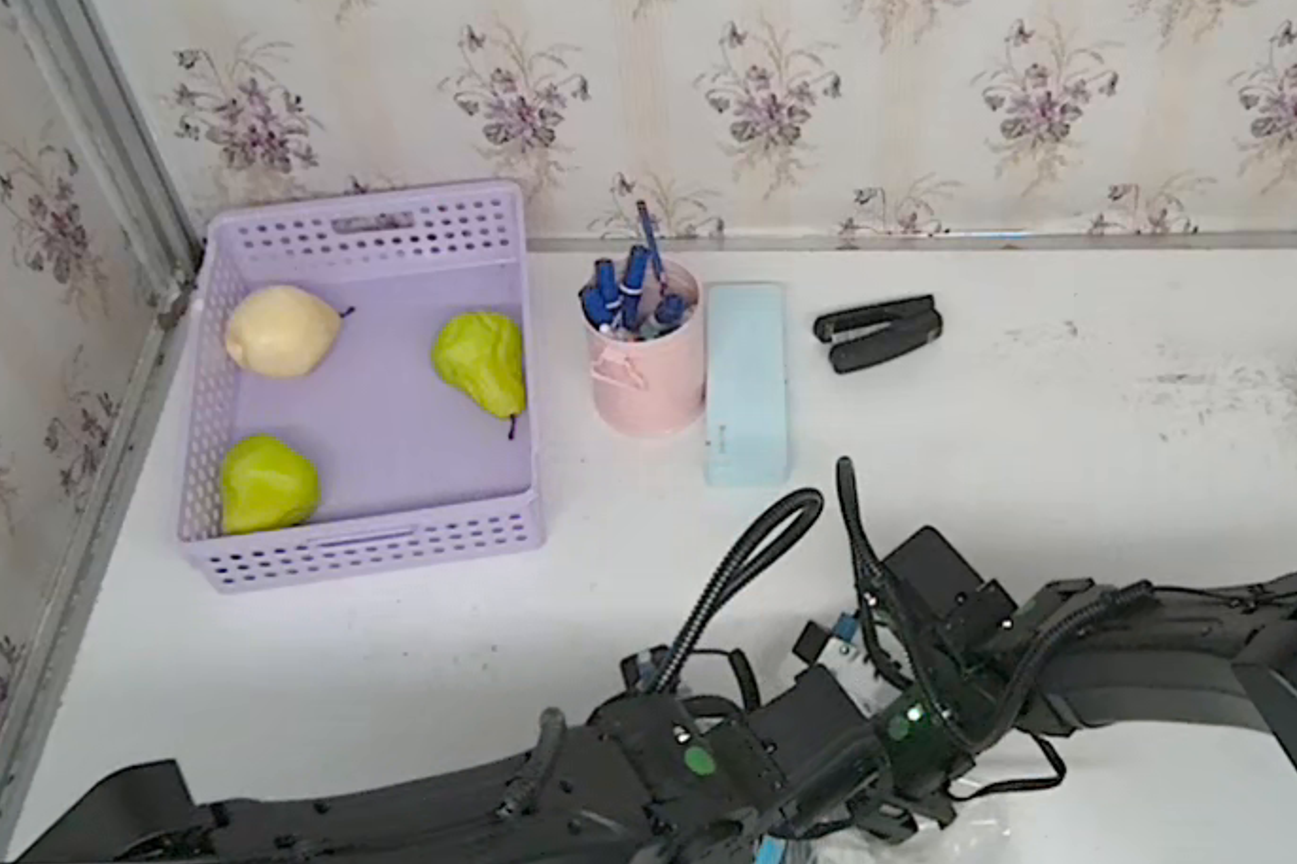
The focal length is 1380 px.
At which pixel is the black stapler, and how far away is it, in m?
(880, 329), 1.134 m
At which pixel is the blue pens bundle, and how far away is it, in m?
(638, 297), 1.075 m
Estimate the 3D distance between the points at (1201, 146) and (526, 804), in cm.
89.7
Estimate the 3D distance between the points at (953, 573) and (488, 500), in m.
0.346
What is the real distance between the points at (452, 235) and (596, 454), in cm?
24.1
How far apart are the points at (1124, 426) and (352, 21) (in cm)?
69.3
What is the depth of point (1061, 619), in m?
0.713
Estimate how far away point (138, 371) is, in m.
1.193
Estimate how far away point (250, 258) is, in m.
1.159
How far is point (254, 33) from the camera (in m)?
1.102
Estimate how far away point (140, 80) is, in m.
1.119
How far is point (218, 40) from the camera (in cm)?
109.9
